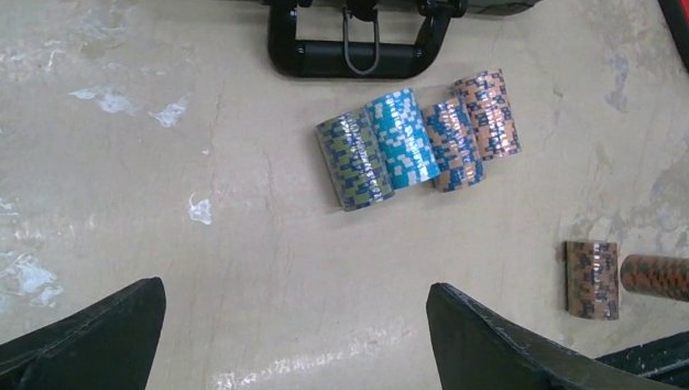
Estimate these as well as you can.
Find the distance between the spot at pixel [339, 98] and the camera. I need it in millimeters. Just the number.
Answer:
370
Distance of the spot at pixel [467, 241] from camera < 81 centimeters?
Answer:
yep
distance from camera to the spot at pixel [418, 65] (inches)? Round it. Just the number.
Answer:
15
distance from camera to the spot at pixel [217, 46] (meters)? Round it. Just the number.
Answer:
0.33
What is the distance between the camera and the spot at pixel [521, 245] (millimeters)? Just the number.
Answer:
434
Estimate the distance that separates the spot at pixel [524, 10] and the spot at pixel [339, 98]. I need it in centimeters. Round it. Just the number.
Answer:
18
